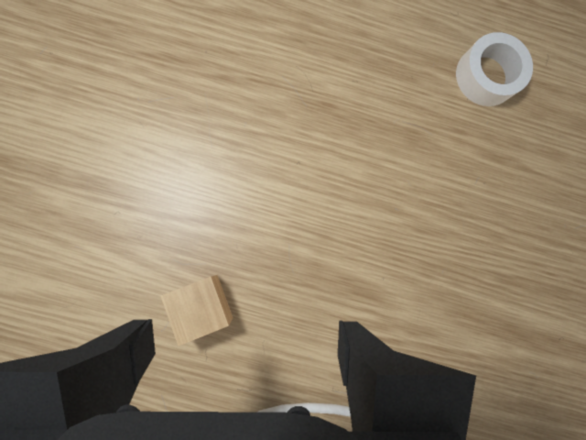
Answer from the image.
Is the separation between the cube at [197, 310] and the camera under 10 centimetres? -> No
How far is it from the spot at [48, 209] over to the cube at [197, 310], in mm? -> 129 millimetres
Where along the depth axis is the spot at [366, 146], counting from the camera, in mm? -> 273 millimetres
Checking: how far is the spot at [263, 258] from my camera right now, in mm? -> 258 millimetres
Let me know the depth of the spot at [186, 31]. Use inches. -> 10.7 inches
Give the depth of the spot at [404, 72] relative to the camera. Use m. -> 0.282 metres
